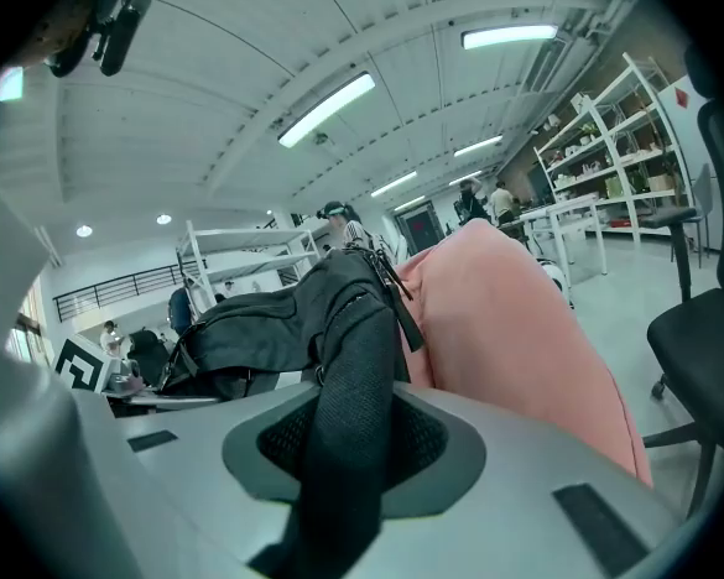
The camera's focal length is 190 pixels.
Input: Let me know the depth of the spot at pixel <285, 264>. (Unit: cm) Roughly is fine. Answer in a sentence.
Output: The distance from the camera to the spot at pixel <285, 264> is 299 centimetres.
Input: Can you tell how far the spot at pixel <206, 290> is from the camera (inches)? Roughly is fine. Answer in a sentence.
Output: The distance between the lens and the spot at pixel <206, 290> is 58 inches.
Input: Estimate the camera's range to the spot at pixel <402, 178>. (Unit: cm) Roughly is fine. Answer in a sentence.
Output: From the lens, the spot at pixel <402, 178> is about 398 centimetres away.
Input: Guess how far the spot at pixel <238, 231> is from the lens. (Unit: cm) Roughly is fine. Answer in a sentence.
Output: Seen from the camera, the spot at pixel <238, 231> lies at a depth of 199 centimetres.
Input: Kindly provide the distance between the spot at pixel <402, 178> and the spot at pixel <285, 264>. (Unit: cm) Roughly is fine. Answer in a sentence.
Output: Taking depth into account, the spot at pixel <402, 178> and the spot at pixel <285, 264> are 328 centimetres apart.
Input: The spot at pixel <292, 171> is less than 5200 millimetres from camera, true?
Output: yes
